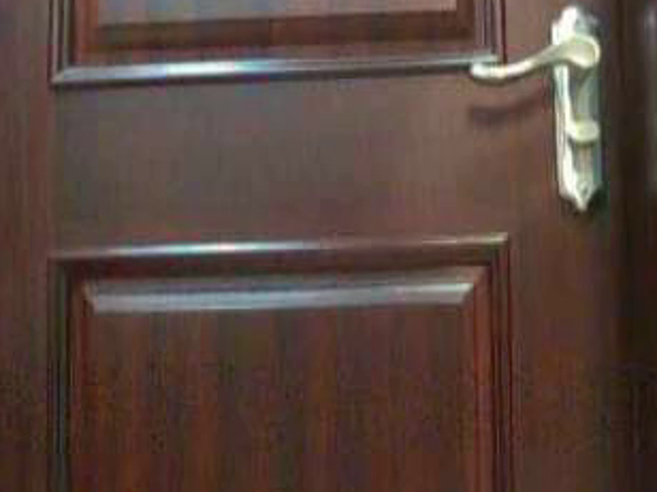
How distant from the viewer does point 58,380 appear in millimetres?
701

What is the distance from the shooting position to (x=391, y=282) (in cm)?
66.0

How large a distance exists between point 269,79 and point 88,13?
7.41 inches

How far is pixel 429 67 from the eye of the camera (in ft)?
2.202

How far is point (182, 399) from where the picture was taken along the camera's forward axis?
68.3 centimetres

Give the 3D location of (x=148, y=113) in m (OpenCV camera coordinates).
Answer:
(-0.170, -0.096, 0.710)

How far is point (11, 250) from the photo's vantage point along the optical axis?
717mm

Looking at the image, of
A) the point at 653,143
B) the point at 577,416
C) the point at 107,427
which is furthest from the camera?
the point at 107,427

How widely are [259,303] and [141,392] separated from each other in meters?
0.130

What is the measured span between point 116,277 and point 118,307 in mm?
22

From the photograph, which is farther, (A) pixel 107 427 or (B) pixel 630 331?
(A) pixel 107 427

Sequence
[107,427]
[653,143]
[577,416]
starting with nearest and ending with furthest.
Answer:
[653,143] < [577,416] < [107,427]

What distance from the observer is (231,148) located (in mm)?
694

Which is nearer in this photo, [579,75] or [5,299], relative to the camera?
[579,75]

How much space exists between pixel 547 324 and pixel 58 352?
0.467 metres

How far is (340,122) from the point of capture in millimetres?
680

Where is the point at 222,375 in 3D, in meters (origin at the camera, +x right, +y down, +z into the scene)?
(-0.097, 0.092, 0.678)

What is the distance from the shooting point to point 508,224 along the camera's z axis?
2.122 ft

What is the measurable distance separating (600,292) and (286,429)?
31.1 cm

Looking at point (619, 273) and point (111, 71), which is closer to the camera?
point (619, 273)

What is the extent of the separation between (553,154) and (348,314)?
226mm

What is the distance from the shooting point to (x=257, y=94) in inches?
27.35

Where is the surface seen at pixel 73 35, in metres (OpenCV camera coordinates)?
(-0.245, -0.155, 0.728)
